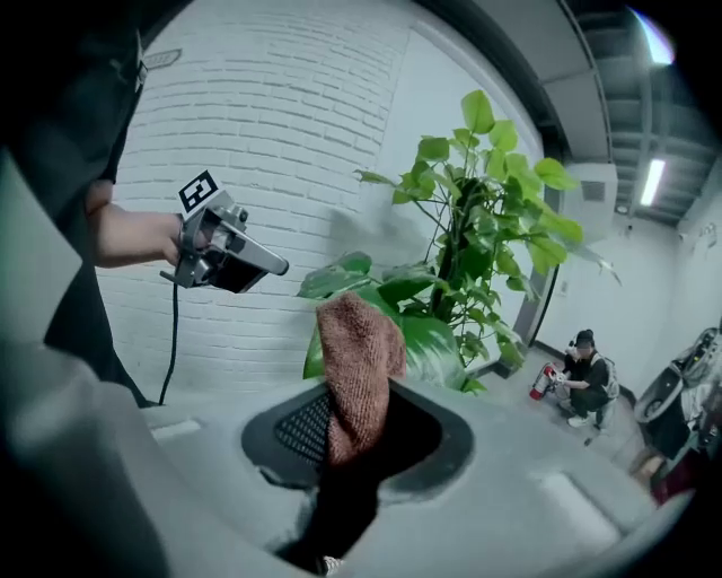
1. Give the pixel coordinates of the rust-brown terry cloth. If something is missing from the image, reply can't see it.
(359, 362)
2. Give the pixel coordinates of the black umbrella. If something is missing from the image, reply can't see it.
can't see it
3. How far into the scene is pixel (262, 221), counting from the camera (centimetres)? Round it. Don't use digits.
Fifty-four centimetres
